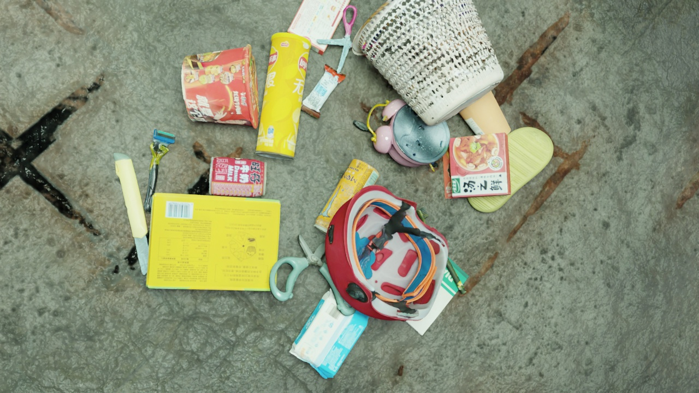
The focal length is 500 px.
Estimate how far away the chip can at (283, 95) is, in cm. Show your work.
Edge pixels: (292, 33), (274, 157)
Real span across the view ≈ 22.1 cm
Span in the image = √((292 − 274)² + (157 − 33)²) = 125 px
Depth = focal length × real span / span in the image = 500 × 22.1 / 125 = 88.4 cm
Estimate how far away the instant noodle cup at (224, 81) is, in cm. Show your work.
Edge pixels: (247, 45), (247, 125)
Real span across the view ≈ 13.5 cm
Span in the image = 125 − 45 = 80 px
Depth = focal length × real span / span in the image = 500 × 13.5 / 80 = 84.4 cm
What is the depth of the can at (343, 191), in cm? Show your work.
Edge pixels: (366, 163), (322, 232)
Real span across the view ≈ 15.0 cm
Span in the image = √((366 − 322)² + (232 − 163)²) = 82 px
Depth = focal length × real span / span in the image = 500 × 15.0 / 82 = 91.5 cm
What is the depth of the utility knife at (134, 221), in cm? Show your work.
Edge pixels: (117, 152), (147, 272)
Real span across the view ≈ 20.9 cm
Span in the image = √((147 − 117)² + (272 − 152)²) = 124 px
Depth = focal length × real span / span in the image = 500 × 20.9 / 124 = 84.3 cm
